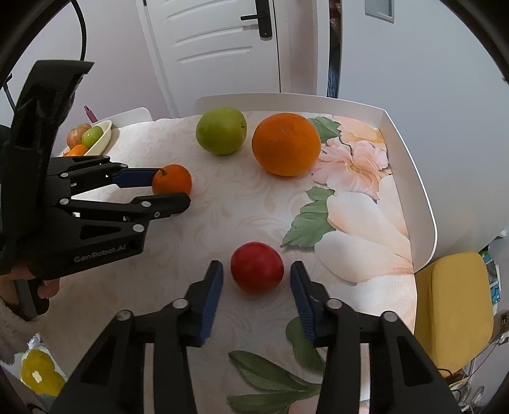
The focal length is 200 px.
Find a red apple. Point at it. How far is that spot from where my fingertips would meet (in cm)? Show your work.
Where the fingertips would meet: pixel (256, 270), depth ~ 12.9 cm
Red apple: pixel (257, 272), depth ~ 10.5 cm
Ahead = object depth - fingertip depth = 10.5 - 12.9 = -2.4 cm
Right of the fingertips ~ 0.0 cm
Down from the fingertips ~ -0.6 cm
Total distance = sqrt(ahead**2 + right**2 + down**2) = sqrt((-2.4)**2 + 0.0**2 + (-0.6)**2) = 2.5 cm
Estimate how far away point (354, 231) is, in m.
0.135
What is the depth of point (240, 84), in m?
0.953
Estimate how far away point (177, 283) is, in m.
0.128
